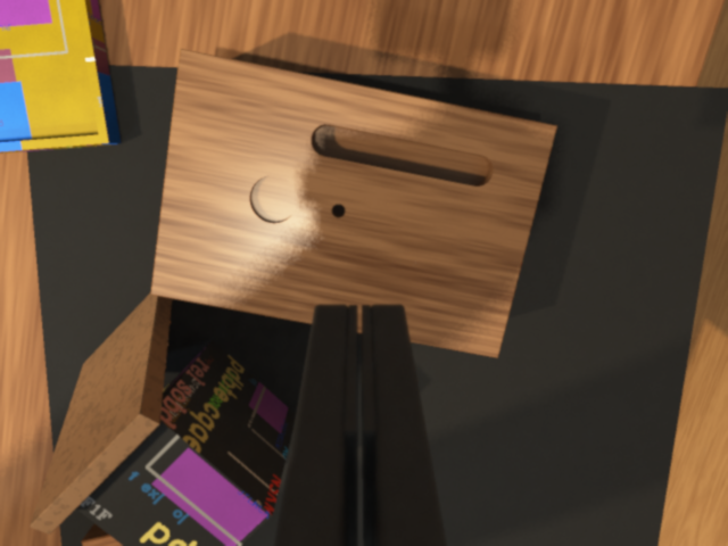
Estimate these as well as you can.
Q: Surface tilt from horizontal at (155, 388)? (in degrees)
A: 90 deg
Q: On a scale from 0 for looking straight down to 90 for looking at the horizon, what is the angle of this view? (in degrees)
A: 12 deg
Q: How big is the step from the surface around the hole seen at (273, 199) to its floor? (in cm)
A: 0.4 centimeters
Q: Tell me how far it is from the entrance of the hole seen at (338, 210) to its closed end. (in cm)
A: 1.2 centimeters
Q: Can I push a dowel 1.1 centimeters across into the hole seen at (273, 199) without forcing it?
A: yes
